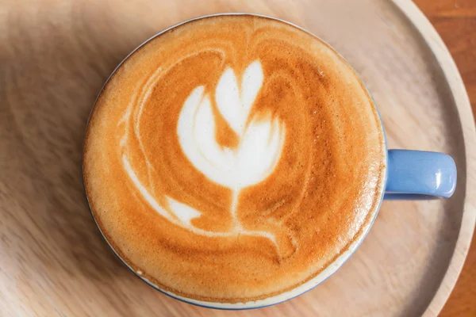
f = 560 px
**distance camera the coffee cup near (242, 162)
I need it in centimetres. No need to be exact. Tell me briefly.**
Somewhere near 18 cm.

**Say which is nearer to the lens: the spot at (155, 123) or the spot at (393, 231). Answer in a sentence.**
The spot at (155, 123) is nearer the lens.

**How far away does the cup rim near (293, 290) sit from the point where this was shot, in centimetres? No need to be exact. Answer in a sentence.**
Its depth is about 17 cm.

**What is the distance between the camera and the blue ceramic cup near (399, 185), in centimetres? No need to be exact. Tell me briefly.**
About 18 cm from the camera.

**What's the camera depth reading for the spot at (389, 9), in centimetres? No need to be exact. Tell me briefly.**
About 22 cm from the camera.

